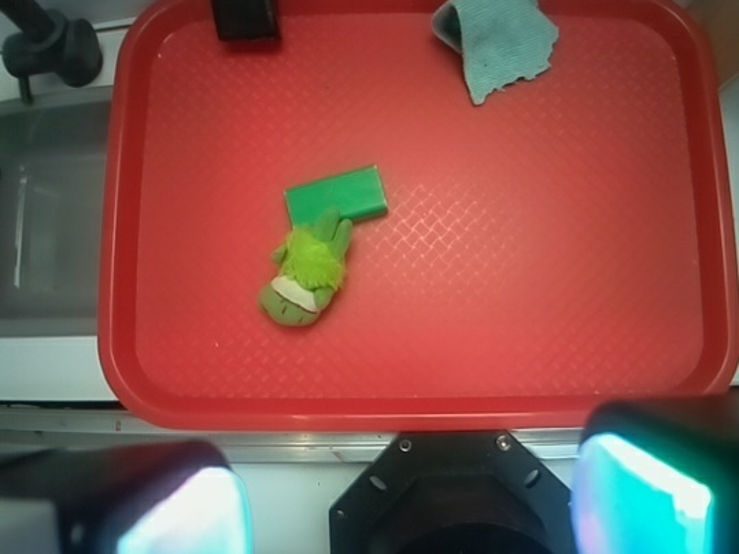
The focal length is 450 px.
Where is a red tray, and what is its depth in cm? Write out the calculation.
Location: (546, 273)
Edge pixels: (106, 203), (728, 203)
Size in the image = 728 - 106 = 622 px
Physical size: about 41.0 cm
Distance = focal length * physical size / size in the image = 450 * 41.0 / 622 = 29.7 cm
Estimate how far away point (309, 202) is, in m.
0.282
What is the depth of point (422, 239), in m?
0.295
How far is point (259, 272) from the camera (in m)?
0.291
